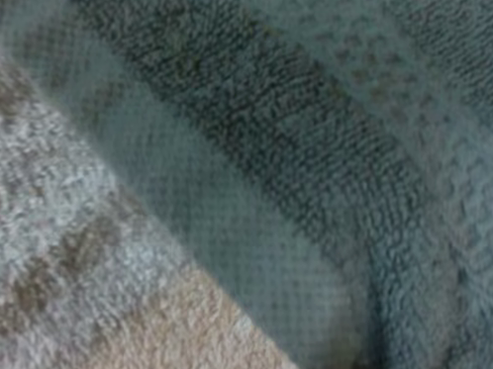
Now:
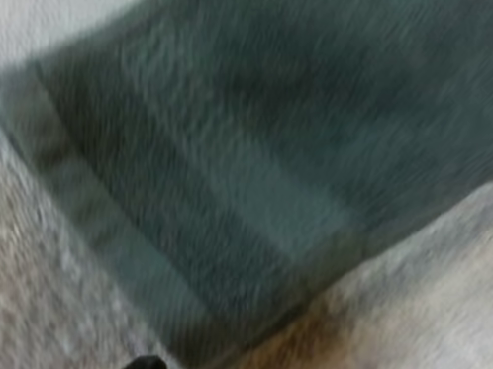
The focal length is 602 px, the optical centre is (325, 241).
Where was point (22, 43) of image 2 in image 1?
out of view
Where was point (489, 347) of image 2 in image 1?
out of view
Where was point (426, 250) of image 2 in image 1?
out of view
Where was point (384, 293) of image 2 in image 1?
out of view
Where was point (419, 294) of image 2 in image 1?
out of view
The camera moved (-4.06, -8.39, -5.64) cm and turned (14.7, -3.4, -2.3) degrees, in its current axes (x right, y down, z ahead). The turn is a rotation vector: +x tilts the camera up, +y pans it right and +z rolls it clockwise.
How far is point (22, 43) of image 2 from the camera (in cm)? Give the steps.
In image 1: out of view, so can't triangulate
Estimated depth ~ 21.3 cm
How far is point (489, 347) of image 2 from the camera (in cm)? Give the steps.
In image 1: out of view, so can't triangulate
Estimated depth ~ 24.3 cm
